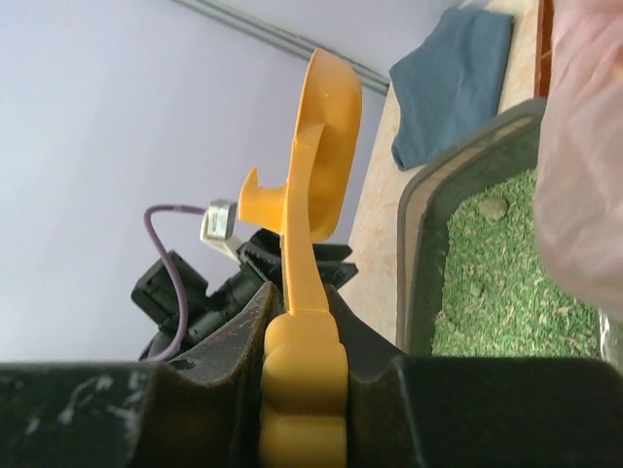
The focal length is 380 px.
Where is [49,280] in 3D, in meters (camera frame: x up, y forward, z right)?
(-0.083, 0.731, -0.508)

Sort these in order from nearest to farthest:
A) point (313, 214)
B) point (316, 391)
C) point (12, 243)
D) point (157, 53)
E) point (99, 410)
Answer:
point (99, 410), point (316, 391), point (313, 214), point (12, 243), point (157, 53)

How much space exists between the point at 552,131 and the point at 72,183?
0.846m

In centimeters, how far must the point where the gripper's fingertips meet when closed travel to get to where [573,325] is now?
25.3

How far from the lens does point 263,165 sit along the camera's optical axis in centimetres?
86.8

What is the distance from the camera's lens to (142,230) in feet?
2.576

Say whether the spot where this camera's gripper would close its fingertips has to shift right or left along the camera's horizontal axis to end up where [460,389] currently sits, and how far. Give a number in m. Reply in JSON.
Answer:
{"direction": "right", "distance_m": 0.018}

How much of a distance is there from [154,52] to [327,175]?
80.2 centimetres

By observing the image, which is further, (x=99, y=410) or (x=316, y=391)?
(x=316, y=391)

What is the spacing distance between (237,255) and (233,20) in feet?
2.144

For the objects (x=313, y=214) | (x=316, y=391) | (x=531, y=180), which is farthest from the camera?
(x=531, y=180)

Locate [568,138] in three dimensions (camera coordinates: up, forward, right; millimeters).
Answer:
(24, 91, 62)

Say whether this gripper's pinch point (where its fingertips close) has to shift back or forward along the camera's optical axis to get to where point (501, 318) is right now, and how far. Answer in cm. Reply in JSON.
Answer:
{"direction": "forward", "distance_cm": 21.0}

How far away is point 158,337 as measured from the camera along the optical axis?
1.507ft

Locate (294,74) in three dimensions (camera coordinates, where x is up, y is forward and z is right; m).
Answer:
(0.383, 0.897, -0.040)

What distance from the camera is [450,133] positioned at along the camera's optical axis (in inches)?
22.69

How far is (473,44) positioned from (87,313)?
83.8 cm

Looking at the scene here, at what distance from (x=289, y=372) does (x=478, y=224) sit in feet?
1.408

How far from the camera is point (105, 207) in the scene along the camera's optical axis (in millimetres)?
765

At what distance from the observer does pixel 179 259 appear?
43.5 centimetres

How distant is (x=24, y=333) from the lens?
71.7 centimetres

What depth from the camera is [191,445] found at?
0.050 meters

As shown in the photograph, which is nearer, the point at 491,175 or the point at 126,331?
the point at 491,175

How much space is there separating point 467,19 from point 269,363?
0.687 metres

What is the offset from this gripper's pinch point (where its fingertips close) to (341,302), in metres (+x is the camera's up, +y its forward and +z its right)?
(0.000, -0.032, 0.013)

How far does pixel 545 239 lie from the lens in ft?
0.335

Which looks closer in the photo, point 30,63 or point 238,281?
point 238,281
